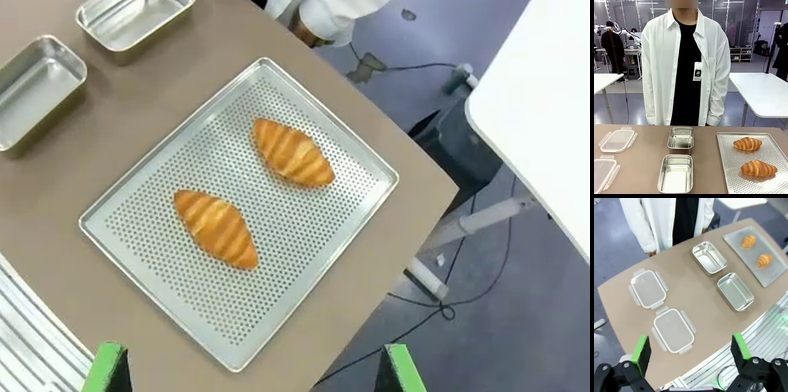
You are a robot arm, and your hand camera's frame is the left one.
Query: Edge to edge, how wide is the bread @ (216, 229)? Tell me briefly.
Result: Close to 7.1 centimeters.
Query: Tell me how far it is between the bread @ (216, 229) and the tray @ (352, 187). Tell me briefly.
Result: Close to 23.8 centimeters.
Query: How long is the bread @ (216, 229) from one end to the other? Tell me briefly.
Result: 13.8 centimeters, roughly.
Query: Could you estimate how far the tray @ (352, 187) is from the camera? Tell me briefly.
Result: Approximately 68.9 centimeters.
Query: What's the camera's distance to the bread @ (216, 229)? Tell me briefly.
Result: Looks like 58.6 centimeters.
